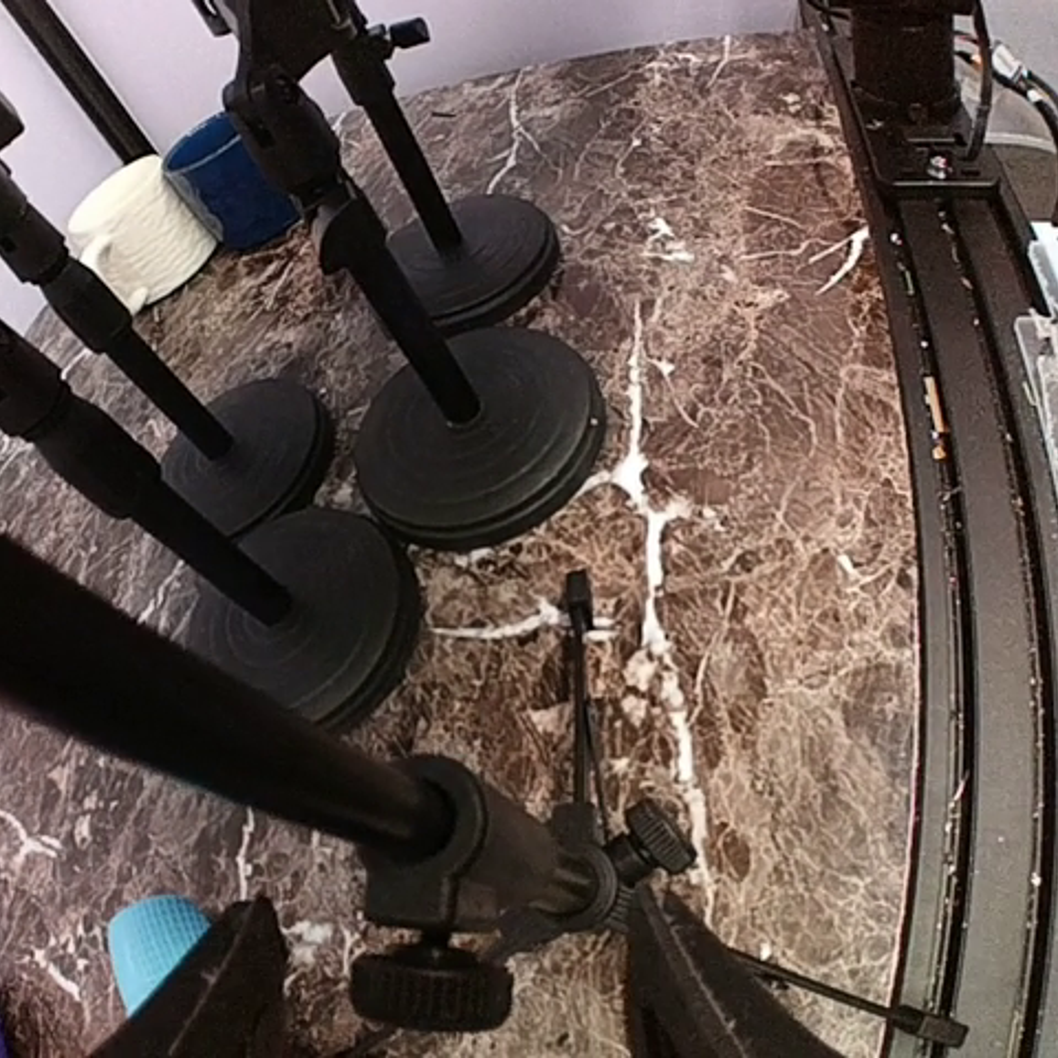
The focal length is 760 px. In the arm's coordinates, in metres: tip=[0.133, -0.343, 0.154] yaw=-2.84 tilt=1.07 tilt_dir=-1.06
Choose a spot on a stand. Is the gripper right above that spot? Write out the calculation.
Stand: pixel (488, 849)
Where the gripper would land: (453, 932)
Offset right in the picture: about 0.008 m
Offset up in the picture: about 0.009 m
Picture right, in the arm's axes = (cos(yaw), sin(yaw)) = (cos(-2.84), sin(-2.84)) = (-0.955, -0.297)
Picture up, in the arm's axes = (-sin(yaw), cos(yaw)) = (0.297, -0.955)
Move = offset right * picture right + offset up * picture up = 0.008 * (-0.955, -0.297) + 0.009 * (0.297, -0.955) = (-0.005, -0.011) m
Goal = tip + move = (0.133, -0.343) + (-0.005, -0.011) = (0.128, -0.354) m
Distance to move = sqrt((-0.005)^2 + (-0.011)^2) = 0.012 m
Lined up (within 0.02 m)? 0.012 < 0.02, so yes
